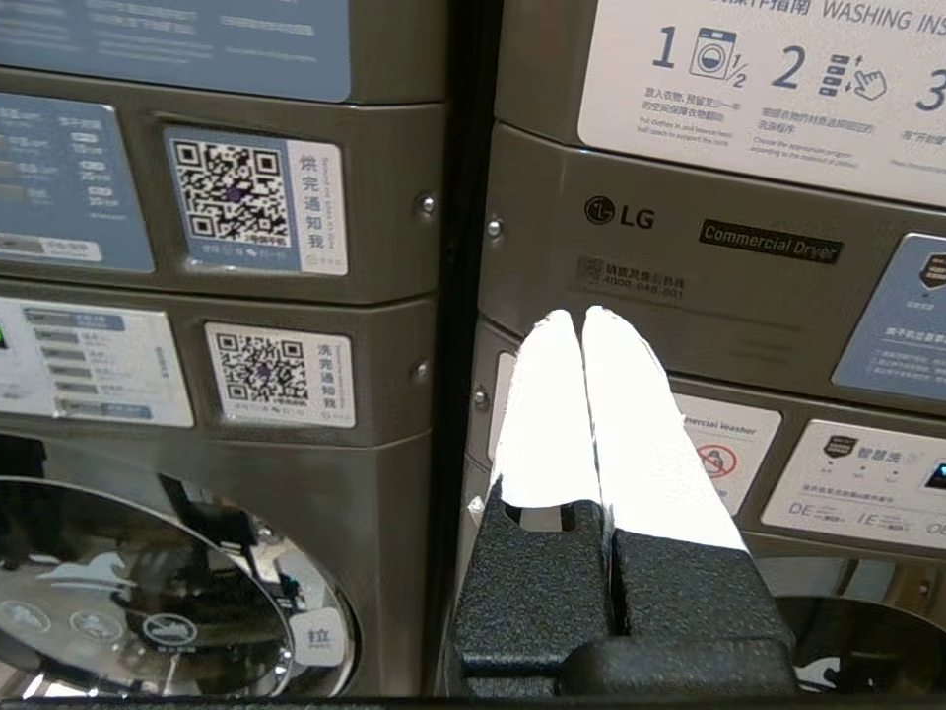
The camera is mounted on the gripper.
A tray lid slides in from the camera's right side. Which is hidden last: the QR code label located at (281, 368) or the white instruction label located at (18, 356)? Answer: the white instruction label
Does hugging the left side of the frame give less or more clearance from the white instruction label located at (18, 356) than hugging the right side? Answer: less
To blur out the QR code label located at (281, 368) for privacy, which half of the image can stay sharp, right or left? Answer: right
